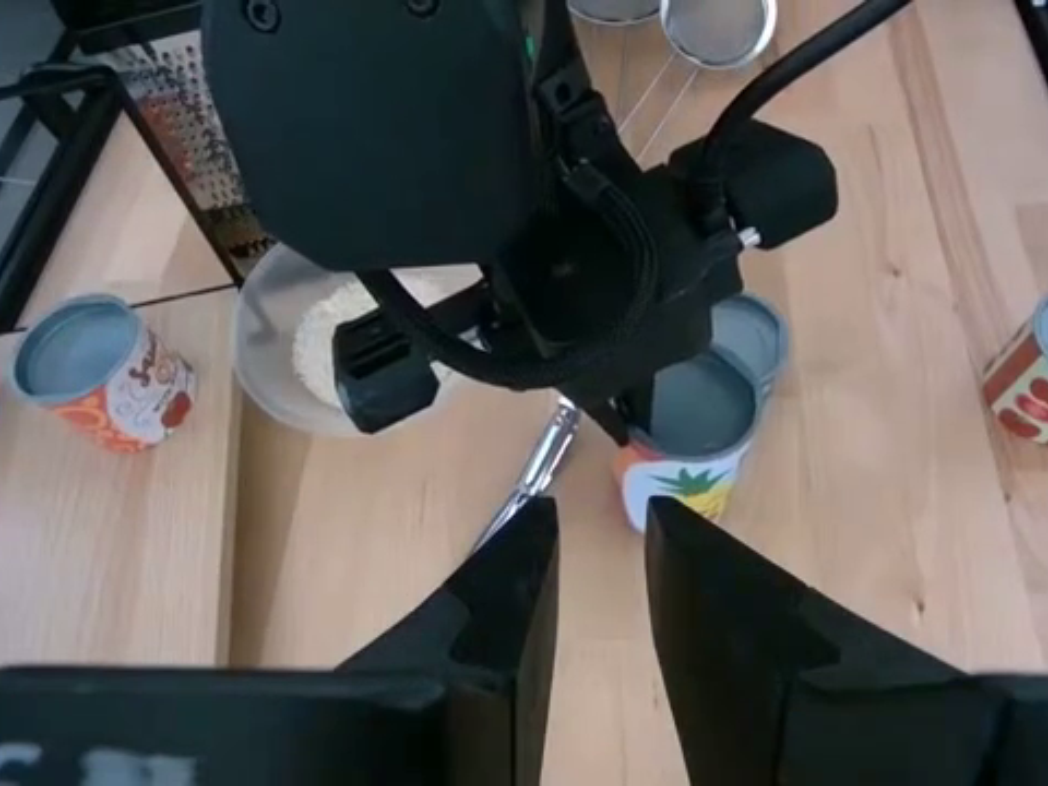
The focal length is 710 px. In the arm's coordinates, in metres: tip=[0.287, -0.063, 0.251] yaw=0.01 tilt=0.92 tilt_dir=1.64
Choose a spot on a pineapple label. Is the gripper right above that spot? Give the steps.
Pineapple label: pixel (699, 485)
Going straight down, the gripper lands at: (601, 741)
Offset right in the picture ≈ 0.047 m
Offset up in the picture ≈ 0.092 m
Picture right, in the arm's axes = (cos(yaw), sin(yaw)) = (cos(0.01), sin(0.01)) = (1.000, 0.010)
Picture up, in the arm's axes = (-sin(yaw), cos(yaw)) = (-0.010, 1.000)
Move = offset right × picture right + offset up × picture up = 0.047 × (1.000, 0.010) + 0.092 × (-0.010, 1.000) = (0.046, 0.092) m
Target = tip + move = (0.287, -0.063) + (0.046, 0.092) = (0.333, 0.029) m
Distance to move = √(0.046² + 0.092²) = 0.103 m
Lined up (within 0.02 m)? 0.103 ≥ 0.02, so no
